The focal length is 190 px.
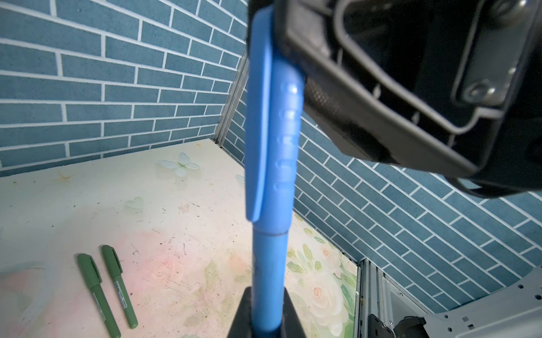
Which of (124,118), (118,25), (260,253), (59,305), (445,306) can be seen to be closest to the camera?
(260,253)

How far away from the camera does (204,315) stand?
0.33 metres

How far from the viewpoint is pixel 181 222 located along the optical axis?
17.30 inches

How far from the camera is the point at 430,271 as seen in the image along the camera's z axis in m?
0.61

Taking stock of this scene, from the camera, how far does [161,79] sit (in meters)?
0.47

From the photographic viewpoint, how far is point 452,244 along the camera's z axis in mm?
557

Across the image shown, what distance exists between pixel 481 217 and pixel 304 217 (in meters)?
0.49

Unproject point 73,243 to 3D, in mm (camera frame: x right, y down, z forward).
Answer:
(-318, 90, 317)

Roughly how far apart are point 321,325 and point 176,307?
315 mm

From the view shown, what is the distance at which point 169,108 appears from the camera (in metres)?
0.54

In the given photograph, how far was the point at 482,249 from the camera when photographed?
0.53 meters

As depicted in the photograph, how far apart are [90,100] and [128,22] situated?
0.16 m

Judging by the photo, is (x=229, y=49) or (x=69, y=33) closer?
(x=69, y=33)

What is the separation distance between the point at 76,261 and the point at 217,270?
23.1cm

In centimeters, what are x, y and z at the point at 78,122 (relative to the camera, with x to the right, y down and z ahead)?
(-37.1, -11.8, 38.0)

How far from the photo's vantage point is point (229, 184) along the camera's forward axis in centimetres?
61.9

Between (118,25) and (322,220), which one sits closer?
(118,25)

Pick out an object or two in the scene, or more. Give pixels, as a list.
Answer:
- blue pen cap (281, 131)
